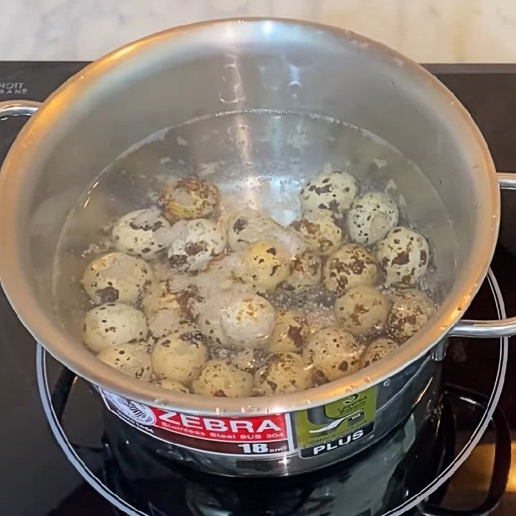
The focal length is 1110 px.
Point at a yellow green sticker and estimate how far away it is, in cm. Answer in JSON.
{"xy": [335, 423], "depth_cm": 41.9}
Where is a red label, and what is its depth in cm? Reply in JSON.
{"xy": [208, 429], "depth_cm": 41.2}
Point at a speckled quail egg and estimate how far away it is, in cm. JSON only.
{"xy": [117, 278], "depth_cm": 52.8}
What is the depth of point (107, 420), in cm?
49.8
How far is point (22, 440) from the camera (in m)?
0.494
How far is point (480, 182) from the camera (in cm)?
44.5
